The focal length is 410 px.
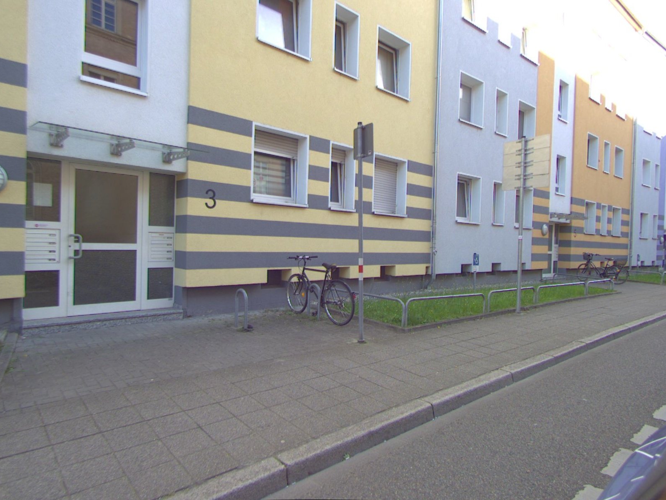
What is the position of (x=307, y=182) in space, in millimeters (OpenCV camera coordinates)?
(-500, -1270, 8089)

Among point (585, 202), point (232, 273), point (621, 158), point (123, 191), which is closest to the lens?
point (232, 273)

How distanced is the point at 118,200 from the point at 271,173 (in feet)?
9.88

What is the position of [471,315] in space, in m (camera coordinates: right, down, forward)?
(2.52, 1.14, 7.64)

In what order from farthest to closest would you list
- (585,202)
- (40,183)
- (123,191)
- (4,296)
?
1. (585,202)
2. (123,191)
3. (40,183)
4. (4,296)

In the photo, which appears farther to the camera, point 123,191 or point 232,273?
point 123,191

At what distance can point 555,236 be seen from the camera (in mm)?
16874

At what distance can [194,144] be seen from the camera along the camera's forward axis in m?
6.45

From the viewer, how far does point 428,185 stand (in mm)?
10856

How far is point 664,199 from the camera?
24289mm

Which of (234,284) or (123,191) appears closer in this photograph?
(234,284)

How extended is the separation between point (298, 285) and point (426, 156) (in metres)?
5.40

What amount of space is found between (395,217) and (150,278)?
19.0 feet

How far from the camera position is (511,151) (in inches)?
355

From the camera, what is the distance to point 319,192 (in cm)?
830

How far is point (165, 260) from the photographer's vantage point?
6.64 m

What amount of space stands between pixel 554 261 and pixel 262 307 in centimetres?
1386

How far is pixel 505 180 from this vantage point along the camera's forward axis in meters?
9.04

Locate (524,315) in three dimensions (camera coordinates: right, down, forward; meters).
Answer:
(3.69, 1.22, 8.17)

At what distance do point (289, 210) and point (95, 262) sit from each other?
11.1 ft

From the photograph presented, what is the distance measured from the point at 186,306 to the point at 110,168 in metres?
2.33

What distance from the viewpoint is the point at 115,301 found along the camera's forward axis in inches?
242

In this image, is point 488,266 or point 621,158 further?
point 621,158
